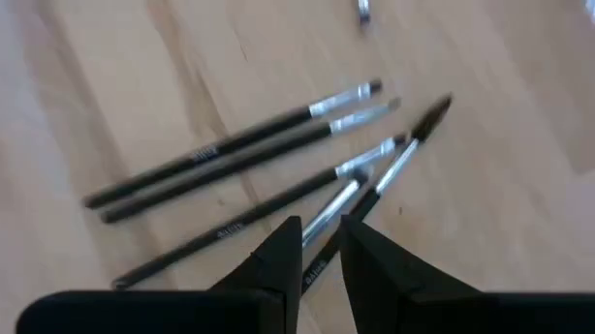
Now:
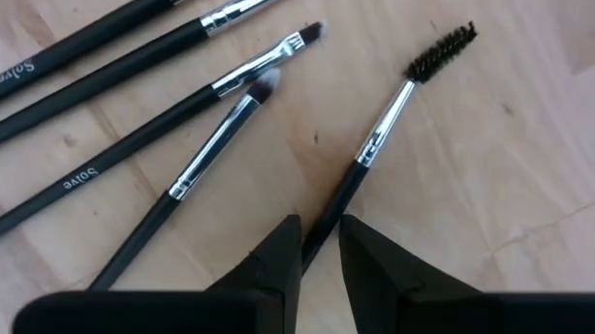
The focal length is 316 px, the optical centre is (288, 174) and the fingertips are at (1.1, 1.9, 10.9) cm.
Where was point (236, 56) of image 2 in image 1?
[350, 150]
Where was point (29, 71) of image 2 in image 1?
[213, 152]
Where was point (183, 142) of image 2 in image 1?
[306, 209]
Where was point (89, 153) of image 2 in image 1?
[234, 212]
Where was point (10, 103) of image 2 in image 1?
[187, 172]
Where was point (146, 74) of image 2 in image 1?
[283, 156]
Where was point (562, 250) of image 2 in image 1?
out of view
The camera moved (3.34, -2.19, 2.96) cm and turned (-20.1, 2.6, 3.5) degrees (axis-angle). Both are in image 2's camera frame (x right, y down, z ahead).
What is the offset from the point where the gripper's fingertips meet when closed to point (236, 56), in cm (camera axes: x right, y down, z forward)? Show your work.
Match in image 1: (350, 150)
Lens distortion: small
Corrected for the turn = (350, 150) rotated by (20.1, -2.6, -3.5) degrees = (335, 27)
Parallax in x = 335 - 236 = 99 px
Pixels from centre = 335 - 288 = 47 px
Depth = (focal length * move right - pixels from centre * move ahead) / parallax = (316 * 3.34 - 47 * 2.96) / 99 = (1055.44 - 139.12) / 99 = 916.32 / 99 = 9.3 cm
Right of the camera = (x - centre x) * depth / focal length = (236 - 288) * 9.3 / 316 = -1.5 cm
Down from the camera = (y - centre y) * depth / focal length = (56 - 174) * 9.3 / 316 = -3.5 cm
From the fingertips = (right, down, depth) - fingertips = (-1.5, -3.5, 9.3) - (1.1, 1.9, 10.9) = (-2.6, -5.4, -1.6) cm
Would the fingertips close on that exact spot? no
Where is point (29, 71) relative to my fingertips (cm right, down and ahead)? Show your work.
Match in image 1: (213, 152)
Lens distortion: small
Corrected for the turn = (213, 152) rotated by (20.1, -2.6, -3.5) degrees = (185, 38)
Parallax in x = 185 - 29 = 156 px
Pixels from centre = 185 - 288 = -103 px
Depth = (focal length * move right - pixels from centre * move ahead) / parallax = (316 * 3.34 - (-103) * 2.96) / 156 = (1055.44 - (-304.88)) / 156 = 1360.32 / 156 = 8.7 cm
Right of the camera = (x - centre x) * depth / focal length = (29 - 288) * 8.7 / 316 = -7.1 cm
Down from the camera = (y - centre y) * depth / focal length = (71 - 174) * 8.7 / 316 = -2.8 cm
From the fingertips = (right, down, depth) - fingertips = (-7.1, -2.8, 8.7) - (1.1, 1.9, 10.9) = (-8.2, -4.7, -2.2) cm
Would the fingertips close on that exact spot? no
